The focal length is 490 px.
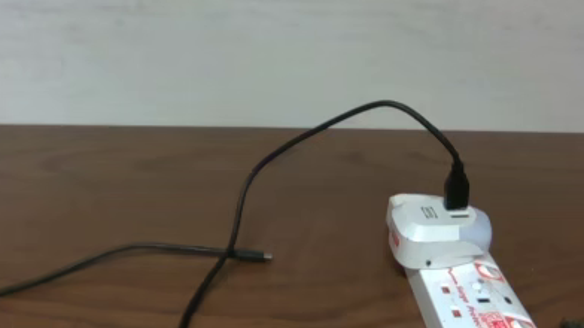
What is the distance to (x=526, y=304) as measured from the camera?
1.142 ft

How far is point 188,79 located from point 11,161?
217 mm

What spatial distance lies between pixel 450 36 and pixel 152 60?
35.4 centimetres

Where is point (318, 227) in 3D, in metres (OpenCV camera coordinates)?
(0.024, 0.058, 0.434)

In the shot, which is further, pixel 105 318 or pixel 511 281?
pixel 511 281

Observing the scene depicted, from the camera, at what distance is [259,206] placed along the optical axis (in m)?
0.46

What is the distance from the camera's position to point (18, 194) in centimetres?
46.8

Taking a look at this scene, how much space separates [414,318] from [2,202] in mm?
387

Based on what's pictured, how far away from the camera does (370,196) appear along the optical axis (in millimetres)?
486

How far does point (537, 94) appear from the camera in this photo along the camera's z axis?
620mm

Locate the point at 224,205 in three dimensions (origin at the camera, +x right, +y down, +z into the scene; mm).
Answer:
(-65, 40, 463)

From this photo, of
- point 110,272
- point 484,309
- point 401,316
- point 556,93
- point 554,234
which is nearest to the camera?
point 484,309

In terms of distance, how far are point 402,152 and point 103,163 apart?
0.34 m

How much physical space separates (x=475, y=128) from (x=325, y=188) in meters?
0.26

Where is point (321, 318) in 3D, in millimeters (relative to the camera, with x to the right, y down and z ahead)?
(20, 108, 332)

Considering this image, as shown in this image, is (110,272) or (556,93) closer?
(110,272)

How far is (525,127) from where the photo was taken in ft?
2.10

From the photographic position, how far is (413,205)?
36.4 centimetres

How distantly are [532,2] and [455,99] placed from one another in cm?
13.6

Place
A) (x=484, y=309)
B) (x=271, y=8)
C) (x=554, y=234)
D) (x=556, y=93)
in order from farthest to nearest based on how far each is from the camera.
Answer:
1. (x=556, y=93)
2. (x=271, y=8)
3. (x=554, y=234)
4. (x=484, y=309)

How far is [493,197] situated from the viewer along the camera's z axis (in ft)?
1.60

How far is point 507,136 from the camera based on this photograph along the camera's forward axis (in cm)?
63.3

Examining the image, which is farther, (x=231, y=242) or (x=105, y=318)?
(x=231, y=242)
